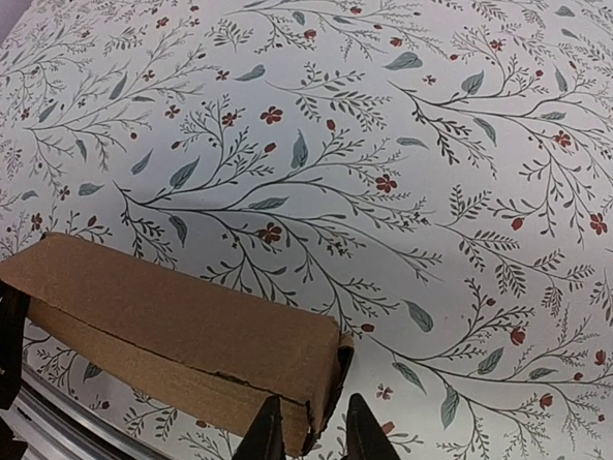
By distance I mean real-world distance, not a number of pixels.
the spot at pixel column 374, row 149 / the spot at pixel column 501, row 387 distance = 0.193 m.
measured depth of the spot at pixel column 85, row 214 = 0.272 m.
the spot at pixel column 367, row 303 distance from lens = 0.225 m.
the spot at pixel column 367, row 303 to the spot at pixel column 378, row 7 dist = 0.269 m.
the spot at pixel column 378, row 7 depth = 0.286 m.
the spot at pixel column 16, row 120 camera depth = 0.326 m.
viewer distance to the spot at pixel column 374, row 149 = 0.250 m.
